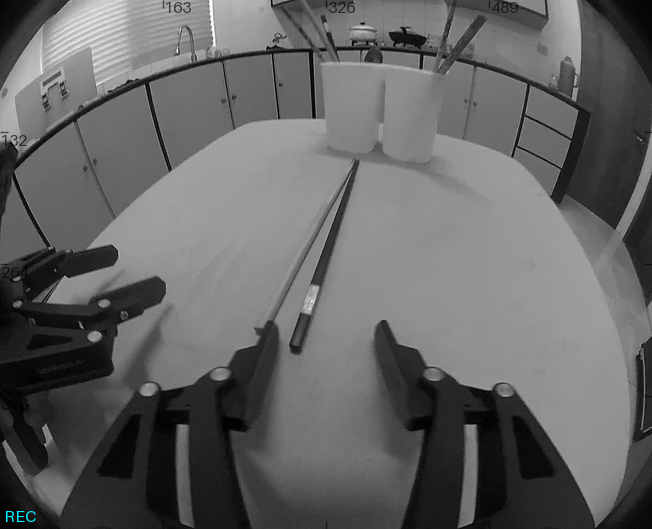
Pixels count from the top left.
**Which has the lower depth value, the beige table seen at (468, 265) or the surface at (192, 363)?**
the surface at (192, 363)

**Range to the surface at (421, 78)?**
20.0 cm

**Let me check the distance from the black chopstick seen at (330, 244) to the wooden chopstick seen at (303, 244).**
2.0 cm

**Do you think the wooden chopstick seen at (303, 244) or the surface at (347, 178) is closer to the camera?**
the wooden chopstick seen at (303, 244)

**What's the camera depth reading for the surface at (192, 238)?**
20.0 cm

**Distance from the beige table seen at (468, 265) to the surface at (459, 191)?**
11.8 cm

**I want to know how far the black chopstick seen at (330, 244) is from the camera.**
18.5 cm

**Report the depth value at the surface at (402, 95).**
22.4 cm

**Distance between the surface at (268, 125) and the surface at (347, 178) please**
29.1 cm

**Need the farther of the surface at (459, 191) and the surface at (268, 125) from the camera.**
the surface at (268, 125)

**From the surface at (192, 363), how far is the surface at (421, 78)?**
32.8 cm

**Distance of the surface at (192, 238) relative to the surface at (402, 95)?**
26.7 cm

